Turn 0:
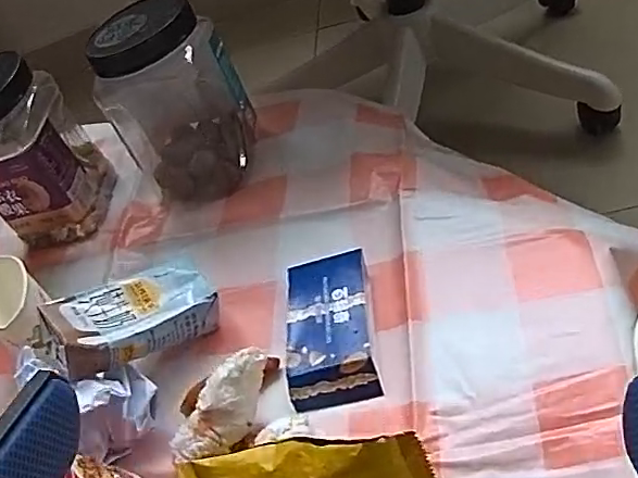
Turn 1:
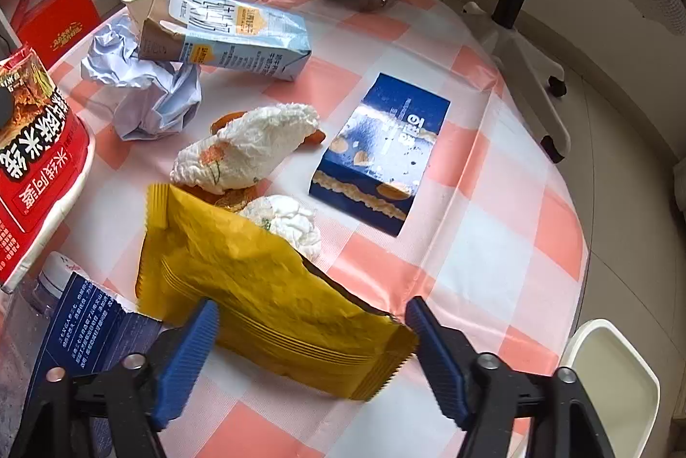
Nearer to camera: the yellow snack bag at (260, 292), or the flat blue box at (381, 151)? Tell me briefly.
Should be the yellow snack bag.
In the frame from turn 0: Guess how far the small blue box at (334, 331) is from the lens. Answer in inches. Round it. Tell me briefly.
Close to 16 inches.
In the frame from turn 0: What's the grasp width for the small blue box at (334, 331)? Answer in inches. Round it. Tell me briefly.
2 inches
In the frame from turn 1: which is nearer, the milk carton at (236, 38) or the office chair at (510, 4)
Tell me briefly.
The milk carton is nearer the lens.
